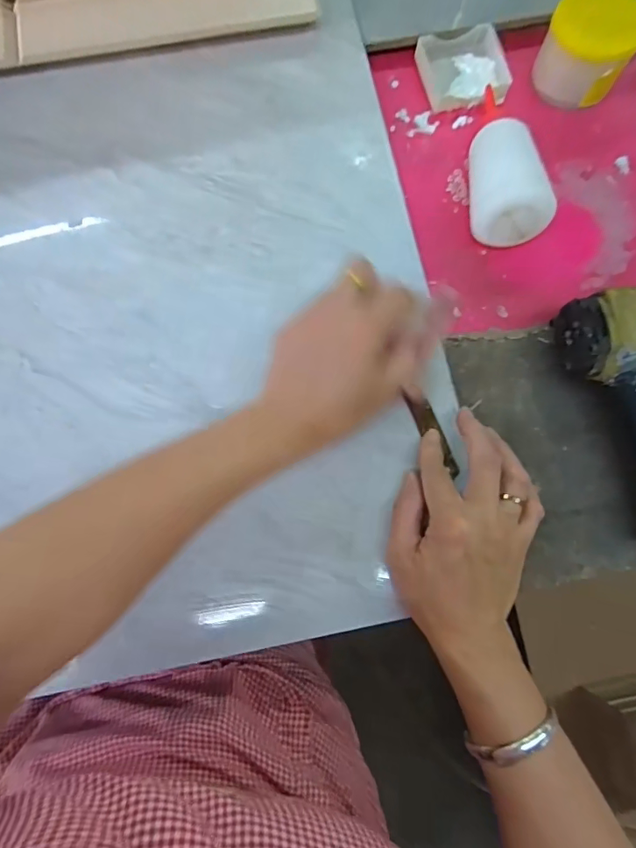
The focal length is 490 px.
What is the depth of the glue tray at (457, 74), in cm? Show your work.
Edge pixels: (419, 78), (506, 61)
Real size ≈ 8.5 cm
Apparent size = sqrt((506 - 419)^2 + (78 - 61)^2) = 89 px
Distance from the camera = focal length * real size / apparent size = 490 * 8.5 / 89 = 46.8 cm
